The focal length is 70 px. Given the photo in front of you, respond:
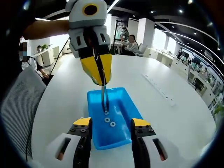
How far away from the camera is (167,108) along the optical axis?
24.3cm

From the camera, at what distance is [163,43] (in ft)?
11.618

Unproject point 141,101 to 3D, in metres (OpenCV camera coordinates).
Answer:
(0.116, 0.062, 0.271)

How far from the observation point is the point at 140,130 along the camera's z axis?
0.069 m

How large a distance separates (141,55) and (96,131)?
2.366 m

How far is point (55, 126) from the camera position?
0.491ft

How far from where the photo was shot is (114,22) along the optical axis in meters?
2.857

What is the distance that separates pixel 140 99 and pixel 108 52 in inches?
9.04

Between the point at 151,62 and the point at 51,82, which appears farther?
the point at 151,62

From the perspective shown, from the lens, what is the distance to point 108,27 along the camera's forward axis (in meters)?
2.995

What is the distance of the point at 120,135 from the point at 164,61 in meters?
3.278

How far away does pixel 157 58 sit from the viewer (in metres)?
2.485

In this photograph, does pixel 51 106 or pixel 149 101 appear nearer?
pixel 51 106

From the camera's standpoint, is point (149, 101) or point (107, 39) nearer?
point (107, 39)

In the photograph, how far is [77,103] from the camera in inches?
9.26

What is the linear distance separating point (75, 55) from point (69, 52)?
180.99 inches

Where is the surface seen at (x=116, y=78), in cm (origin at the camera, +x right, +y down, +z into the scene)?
(2.2, -3.7, 38.9)
